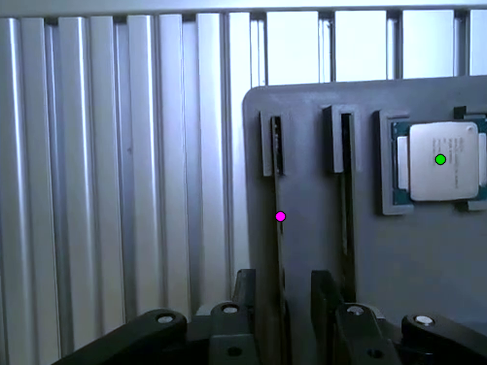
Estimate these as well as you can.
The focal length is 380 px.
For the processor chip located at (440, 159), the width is 3.8 cm.
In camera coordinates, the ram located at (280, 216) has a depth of 21.4 cm.
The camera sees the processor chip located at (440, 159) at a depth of 20.5 cm.
